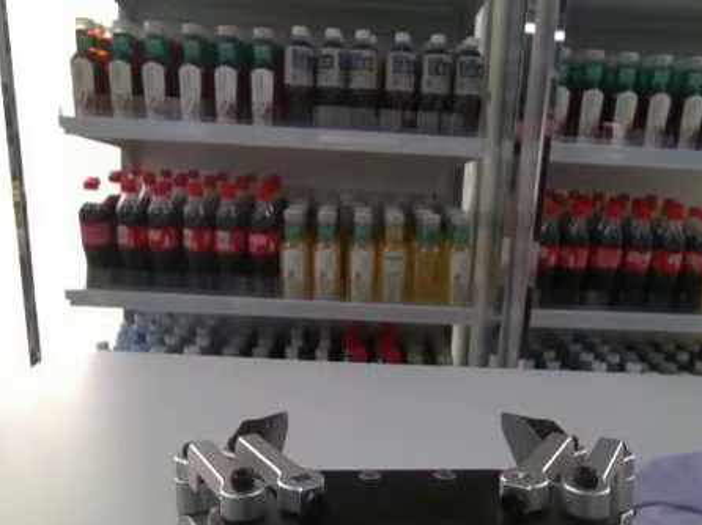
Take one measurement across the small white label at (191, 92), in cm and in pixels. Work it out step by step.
Real span ~ 10.7 cm
Edge pixels: (191, 65), (191, 120)
Span in the image = 120 - 65 = 55 px
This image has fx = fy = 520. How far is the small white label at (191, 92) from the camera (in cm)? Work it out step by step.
Depth = focal length * real span / span in the image = 520 * 10.7 / 55 = 101.2 cm
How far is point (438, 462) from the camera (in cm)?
42.0
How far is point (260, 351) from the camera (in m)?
1.229
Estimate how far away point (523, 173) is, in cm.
96.5
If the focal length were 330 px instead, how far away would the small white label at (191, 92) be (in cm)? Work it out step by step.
Depth = focal length * real span / span in the image = 330 * 10.7 / 55 = 64.2 cm
